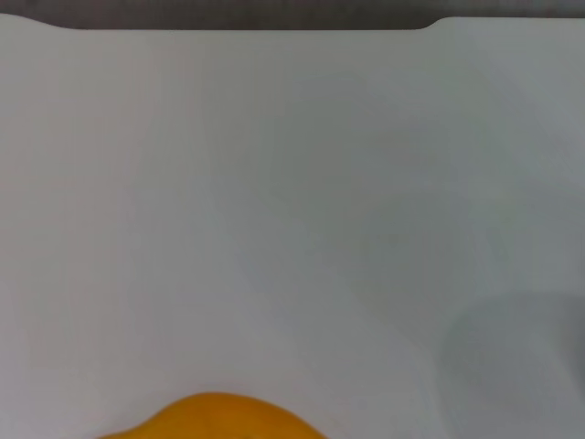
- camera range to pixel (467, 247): 372 mm
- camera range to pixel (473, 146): 422 mm
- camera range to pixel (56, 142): 357 mm
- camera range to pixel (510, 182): 410 mm
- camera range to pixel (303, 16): 529 mm
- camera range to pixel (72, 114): 369 mm
